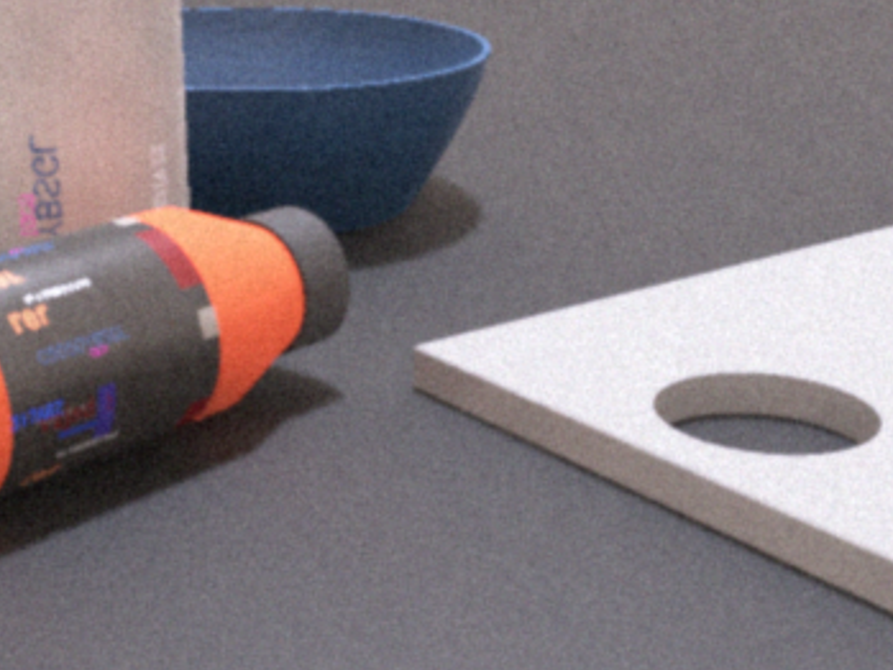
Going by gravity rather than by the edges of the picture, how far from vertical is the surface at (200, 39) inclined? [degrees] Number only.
20
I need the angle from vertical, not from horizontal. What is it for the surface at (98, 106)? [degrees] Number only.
0
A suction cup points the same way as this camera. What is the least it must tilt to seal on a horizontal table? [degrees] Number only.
71
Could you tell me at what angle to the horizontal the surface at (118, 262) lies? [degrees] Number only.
29
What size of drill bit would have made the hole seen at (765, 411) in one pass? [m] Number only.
0.04
